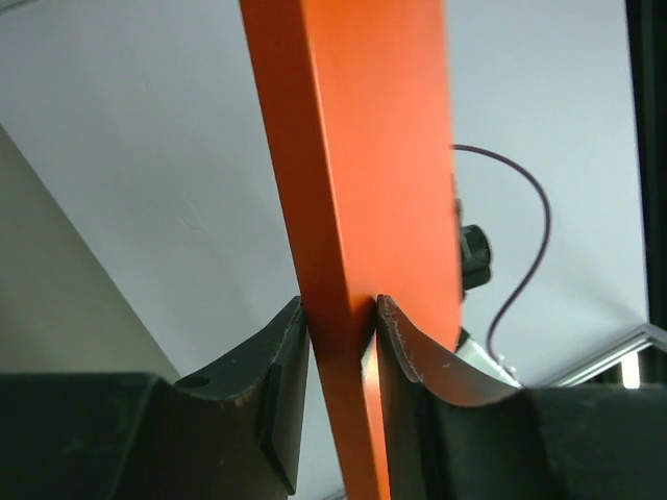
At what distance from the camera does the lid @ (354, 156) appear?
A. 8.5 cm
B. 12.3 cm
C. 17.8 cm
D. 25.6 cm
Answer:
B.
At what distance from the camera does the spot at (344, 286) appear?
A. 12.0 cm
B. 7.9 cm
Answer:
A.
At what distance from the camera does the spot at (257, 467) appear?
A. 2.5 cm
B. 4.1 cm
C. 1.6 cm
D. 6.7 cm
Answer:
D.
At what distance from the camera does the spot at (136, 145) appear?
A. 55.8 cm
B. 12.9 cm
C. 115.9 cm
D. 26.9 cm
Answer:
A.
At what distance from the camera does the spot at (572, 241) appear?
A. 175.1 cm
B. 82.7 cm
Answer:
B.
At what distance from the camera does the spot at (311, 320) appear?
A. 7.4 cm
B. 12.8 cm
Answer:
B.
